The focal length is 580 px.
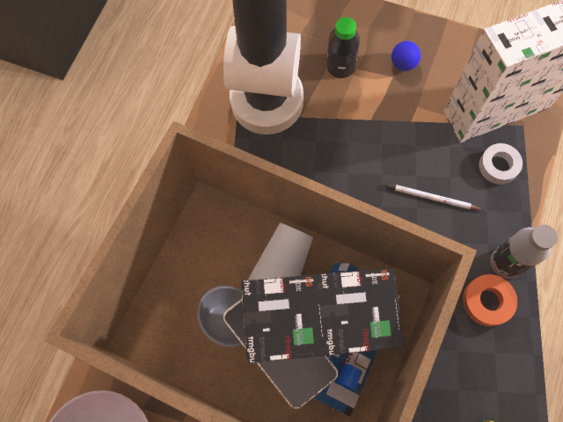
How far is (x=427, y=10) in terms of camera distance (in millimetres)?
2027

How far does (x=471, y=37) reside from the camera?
959 mm

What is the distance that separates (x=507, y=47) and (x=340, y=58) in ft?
0.860

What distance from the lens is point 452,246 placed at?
674 mm

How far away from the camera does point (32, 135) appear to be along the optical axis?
191.8cm

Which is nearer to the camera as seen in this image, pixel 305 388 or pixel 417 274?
pixel 305 388

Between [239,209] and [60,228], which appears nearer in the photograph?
[239,209]

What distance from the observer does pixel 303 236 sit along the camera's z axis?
0.759 metres

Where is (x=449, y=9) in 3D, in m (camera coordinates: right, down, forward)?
(0.586, -0.702, 2.025)

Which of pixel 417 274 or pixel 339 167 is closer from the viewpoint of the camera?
pixel 417 274

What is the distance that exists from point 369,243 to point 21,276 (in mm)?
1339

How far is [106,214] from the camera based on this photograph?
5.984 ft

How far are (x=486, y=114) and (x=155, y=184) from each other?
47.0 centimetres

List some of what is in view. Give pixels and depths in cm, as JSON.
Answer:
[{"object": "box", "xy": [321, 315], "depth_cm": 66.5}, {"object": "pen", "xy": [431, 196], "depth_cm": 86.4}, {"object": "bottle", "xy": [523, 251], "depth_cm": 73.3}]

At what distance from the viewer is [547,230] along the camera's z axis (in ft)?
2.326

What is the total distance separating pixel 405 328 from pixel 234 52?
17.45 inches

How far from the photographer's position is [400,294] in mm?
825

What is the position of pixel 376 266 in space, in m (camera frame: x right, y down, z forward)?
(0.137, 0.080, 0.839)
